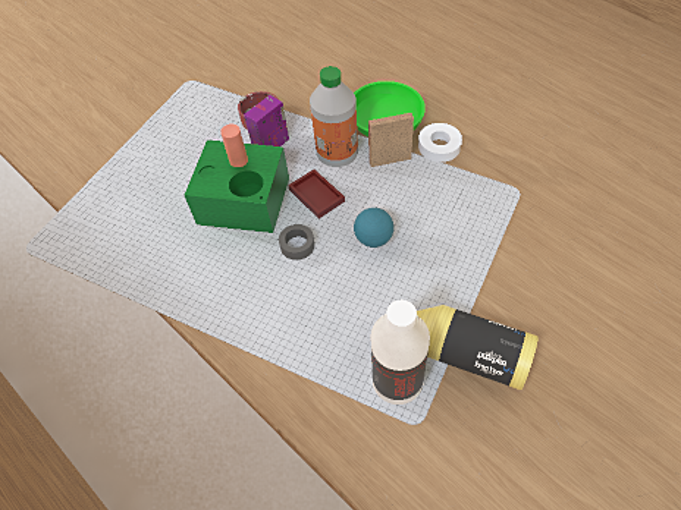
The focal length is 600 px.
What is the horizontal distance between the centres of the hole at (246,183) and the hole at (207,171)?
Roughly 62 millimeters.
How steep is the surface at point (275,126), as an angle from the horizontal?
Roughly 90 degrees.
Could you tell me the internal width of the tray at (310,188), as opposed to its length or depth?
Roughly 41 millimeters.
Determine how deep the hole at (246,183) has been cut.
Roughly 28 millimeters.
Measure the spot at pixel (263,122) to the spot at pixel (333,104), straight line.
Roughly 122 millimeters.
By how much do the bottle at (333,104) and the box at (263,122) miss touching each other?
Roughly 50 millimeters.
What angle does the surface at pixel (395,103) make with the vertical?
Roughly 89 degrees.
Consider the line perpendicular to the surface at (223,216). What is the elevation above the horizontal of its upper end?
Roughly 0 degrees.
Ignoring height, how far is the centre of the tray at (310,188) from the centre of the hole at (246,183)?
Roughly 97 millimeters.
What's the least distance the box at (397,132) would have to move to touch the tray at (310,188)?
Roughly 74 millimeters.
